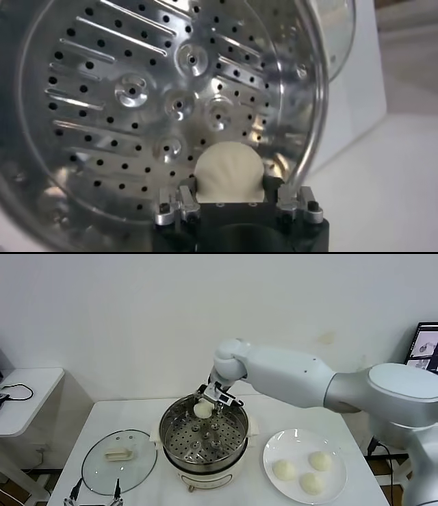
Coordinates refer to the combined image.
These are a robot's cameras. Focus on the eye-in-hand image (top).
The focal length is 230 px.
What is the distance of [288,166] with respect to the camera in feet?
0.908

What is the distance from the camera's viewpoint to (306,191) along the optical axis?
7.07 inches

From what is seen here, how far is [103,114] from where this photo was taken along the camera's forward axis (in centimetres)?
22.2

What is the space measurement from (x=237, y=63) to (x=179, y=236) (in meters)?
0.205

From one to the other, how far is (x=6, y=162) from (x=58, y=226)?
0.203 feet

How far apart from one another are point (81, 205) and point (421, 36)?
138.9 cm

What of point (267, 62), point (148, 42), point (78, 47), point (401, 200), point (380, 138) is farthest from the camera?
point (380, 138)

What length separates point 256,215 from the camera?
0.492 ft

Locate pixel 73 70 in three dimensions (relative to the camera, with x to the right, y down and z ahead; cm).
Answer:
(-13.4, -5.5, 20.4)

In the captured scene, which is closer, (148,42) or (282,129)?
(148,42)

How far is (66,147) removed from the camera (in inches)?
8.42

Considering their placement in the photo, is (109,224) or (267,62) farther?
(267,62)

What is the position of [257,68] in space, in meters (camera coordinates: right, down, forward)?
(0.047, -0.079, 0.286)

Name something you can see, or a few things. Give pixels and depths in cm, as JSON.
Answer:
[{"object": "perforated tray", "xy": [147, 103], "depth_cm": 23.8}]

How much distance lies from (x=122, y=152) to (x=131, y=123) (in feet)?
0.106

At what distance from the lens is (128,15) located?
215mm

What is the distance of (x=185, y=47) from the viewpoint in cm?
24.4

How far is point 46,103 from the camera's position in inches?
7.86
